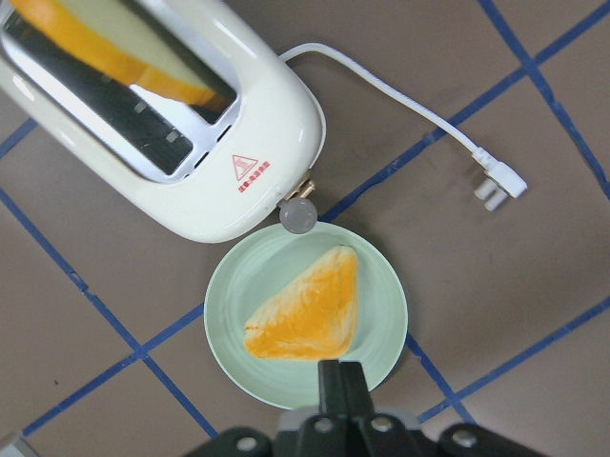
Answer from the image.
### State how much farther from the camera point x=207, y=394 is than point x=503, y=29.
around 90 mm

### distance from point x=207, y=394 to point x=503, y=29?
around 463 mm

### How far from the camera would you say point x=302, y=262 is?
around 433 mm

